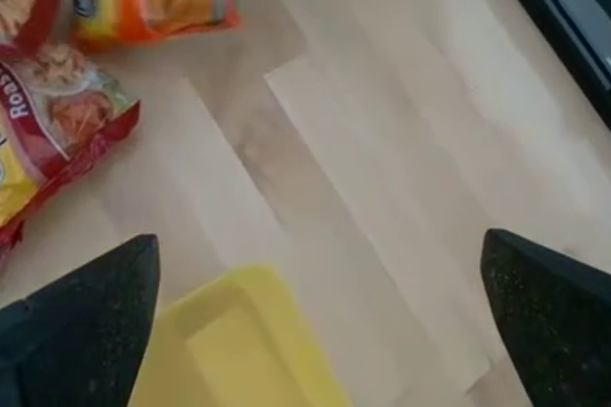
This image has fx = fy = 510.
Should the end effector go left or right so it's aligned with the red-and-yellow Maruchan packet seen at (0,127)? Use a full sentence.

To grasp the red-and-yellow Maruchan packet seen at (0,127), the jaws have to slide left.

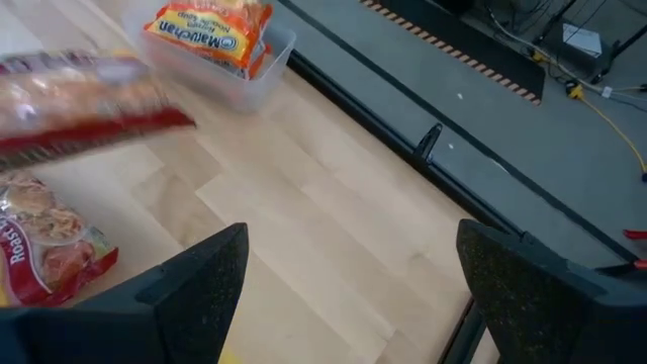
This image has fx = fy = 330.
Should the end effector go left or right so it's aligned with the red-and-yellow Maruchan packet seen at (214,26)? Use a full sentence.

To grasp the red-and-yellow Maruchan packet seen at (214,26), the jaws have to slide left.

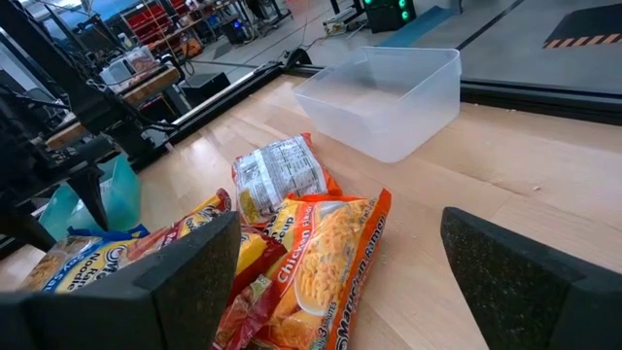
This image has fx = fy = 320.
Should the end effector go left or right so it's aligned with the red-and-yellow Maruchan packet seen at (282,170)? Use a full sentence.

To grasp the red-and-yellow Maruchan packet seen at (282,170), the jaws have to slide left.

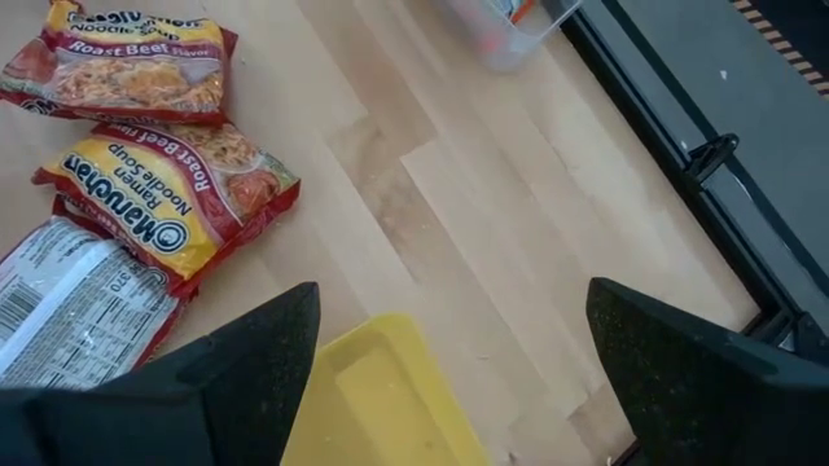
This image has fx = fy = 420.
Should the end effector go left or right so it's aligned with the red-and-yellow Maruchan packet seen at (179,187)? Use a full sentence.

To grasp the red-and-yellow Maruchan packet seen at (179,187), the jaws have to slide left.

